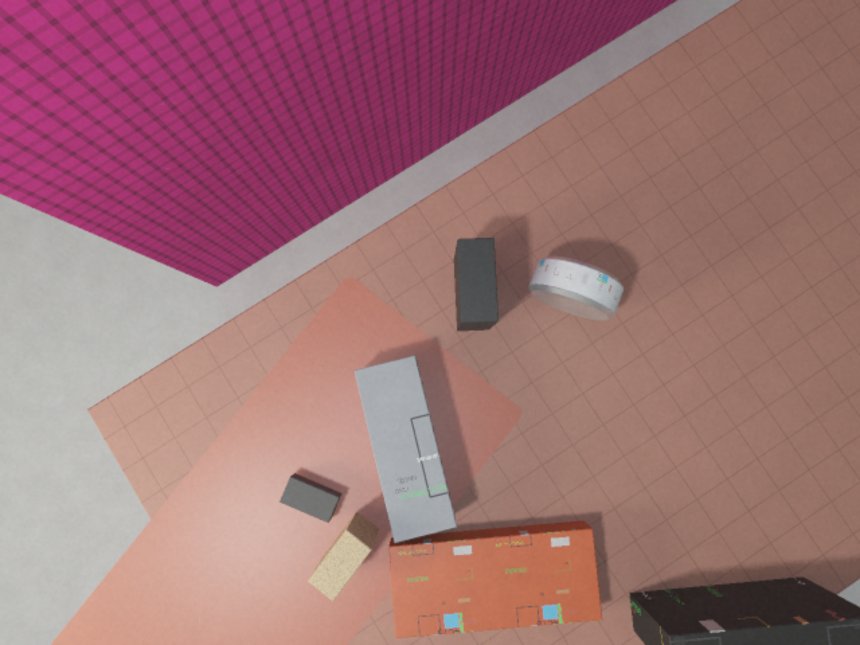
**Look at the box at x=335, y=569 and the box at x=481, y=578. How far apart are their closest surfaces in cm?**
1.4

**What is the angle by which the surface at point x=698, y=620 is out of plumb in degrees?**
0

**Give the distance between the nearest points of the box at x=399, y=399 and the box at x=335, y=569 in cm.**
1.8

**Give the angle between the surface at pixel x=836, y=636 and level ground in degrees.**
0

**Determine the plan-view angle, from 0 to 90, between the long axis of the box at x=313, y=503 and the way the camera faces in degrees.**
67

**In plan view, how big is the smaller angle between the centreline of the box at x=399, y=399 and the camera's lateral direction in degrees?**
76

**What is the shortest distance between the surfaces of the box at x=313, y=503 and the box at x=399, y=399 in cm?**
4.6

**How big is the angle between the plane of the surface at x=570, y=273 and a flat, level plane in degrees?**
22

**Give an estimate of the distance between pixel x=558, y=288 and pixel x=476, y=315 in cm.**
8.1

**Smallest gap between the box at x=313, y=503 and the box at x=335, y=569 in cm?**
1.5

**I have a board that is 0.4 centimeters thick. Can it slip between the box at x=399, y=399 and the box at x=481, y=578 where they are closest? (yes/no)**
Yes.

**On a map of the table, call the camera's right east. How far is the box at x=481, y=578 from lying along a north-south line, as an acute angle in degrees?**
86

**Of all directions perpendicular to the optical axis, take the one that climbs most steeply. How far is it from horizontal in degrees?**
5

